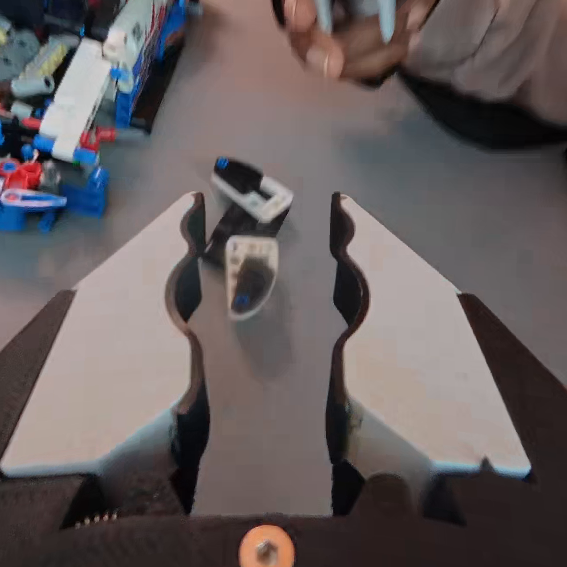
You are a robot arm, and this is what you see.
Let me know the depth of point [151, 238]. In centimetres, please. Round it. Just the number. 11
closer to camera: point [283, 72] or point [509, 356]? point [509, 356]
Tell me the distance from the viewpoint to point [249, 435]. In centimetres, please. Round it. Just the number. 18
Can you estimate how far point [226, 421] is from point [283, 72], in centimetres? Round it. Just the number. 25
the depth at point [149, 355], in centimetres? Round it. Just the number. 8
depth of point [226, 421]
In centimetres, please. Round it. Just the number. 18
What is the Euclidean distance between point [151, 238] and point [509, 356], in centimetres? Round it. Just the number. 8
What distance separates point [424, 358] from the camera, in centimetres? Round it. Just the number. 8
